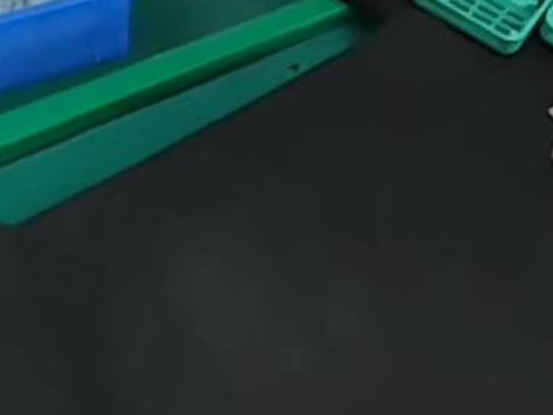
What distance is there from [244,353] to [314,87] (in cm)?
15.8

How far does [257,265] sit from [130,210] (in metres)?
0.066

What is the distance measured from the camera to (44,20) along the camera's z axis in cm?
49.3

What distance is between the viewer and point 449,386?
1.269 feet

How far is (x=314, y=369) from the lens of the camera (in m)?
0.385

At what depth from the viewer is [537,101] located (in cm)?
50.5

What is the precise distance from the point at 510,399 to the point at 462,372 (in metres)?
0.022

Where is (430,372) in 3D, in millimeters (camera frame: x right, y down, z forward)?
(62, 66, 390)

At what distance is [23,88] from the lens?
0.513 meters

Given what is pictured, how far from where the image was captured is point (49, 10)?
1.609 feet

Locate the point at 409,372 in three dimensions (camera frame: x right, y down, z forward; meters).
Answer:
(0.053, 0.066, 0.389)

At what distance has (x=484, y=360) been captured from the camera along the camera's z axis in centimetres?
39.7

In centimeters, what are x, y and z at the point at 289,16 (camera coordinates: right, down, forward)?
(0.8, -11.4, 58.0)

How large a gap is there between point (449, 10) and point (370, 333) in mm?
242

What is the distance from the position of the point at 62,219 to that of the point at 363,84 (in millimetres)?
167

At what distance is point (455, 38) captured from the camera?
54.8cm

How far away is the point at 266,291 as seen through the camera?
415 mm
